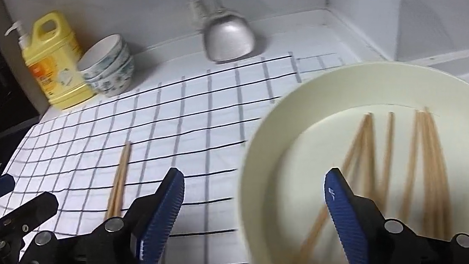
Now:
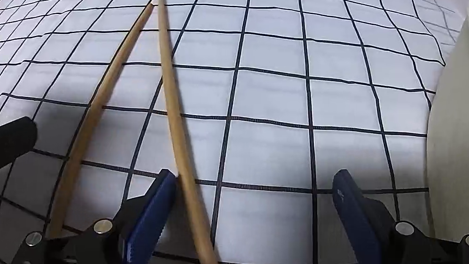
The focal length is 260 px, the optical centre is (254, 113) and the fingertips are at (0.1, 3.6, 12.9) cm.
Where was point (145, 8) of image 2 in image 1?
[125, 146]
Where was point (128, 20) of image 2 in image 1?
[117, 157]
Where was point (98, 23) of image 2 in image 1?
[101, 161]
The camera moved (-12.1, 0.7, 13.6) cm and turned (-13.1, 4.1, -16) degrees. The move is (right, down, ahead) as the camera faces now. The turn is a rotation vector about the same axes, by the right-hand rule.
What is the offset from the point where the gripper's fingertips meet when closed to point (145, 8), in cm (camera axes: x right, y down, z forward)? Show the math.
Match in image 1: (125, 146)
Lens distortion: too large to triangulate
Estimated depth ~ 20.5 cm
Right of the camera ~ -9.7 cm
Down from the camera ~ -9.5 cm
Offset = (right, down, depth) - fingertips = (-9.7, -9.5, 20.5) - (0.1, 3.6, 12.9) = (-9.8, -13.1, 7.6) cm
Between the fingers? no
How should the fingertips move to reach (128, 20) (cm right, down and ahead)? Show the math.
Match in image 1: (117, 157)
Lens distortion: too large to triangulate
Estimated depth ~ 19.8 cm
Right of the camera ~ -11.0 cm
Down from the camera ~ -8.2 cm
Offset = (right, down, depth) - fingertips = (-11.0, -8.2, 19.8) - (0.1, 3.6, 12.9) = (-11.1, -11.8, 6.9) cm
Between the fingers? no
